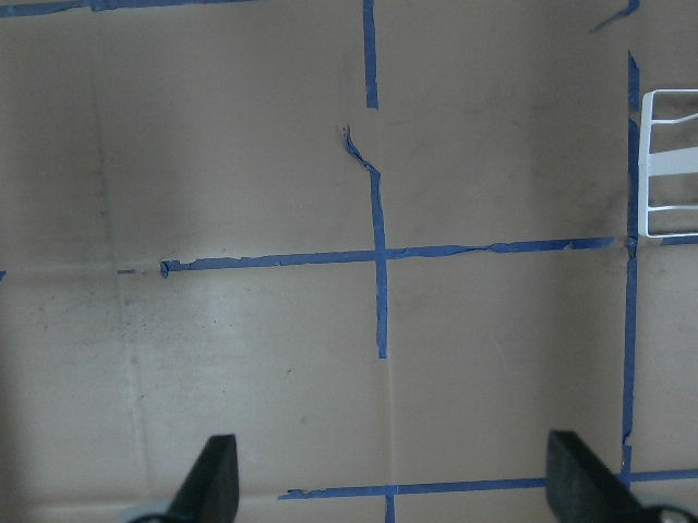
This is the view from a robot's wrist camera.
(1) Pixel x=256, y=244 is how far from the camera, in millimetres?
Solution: Around 473 millimetres.
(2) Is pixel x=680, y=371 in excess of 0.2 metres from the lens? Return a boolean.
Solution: True
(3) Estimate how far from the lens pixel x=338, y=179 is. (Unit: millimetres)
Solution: Around 465 millimetres.
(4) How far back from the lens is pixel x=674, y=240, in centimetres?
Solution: Around 47.2 centimetres.
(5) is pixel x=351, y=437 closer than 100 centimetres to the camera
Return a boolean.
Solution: True
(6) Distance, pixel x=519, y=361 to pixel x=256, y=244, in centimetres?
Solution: Around 27.6 centimetres.
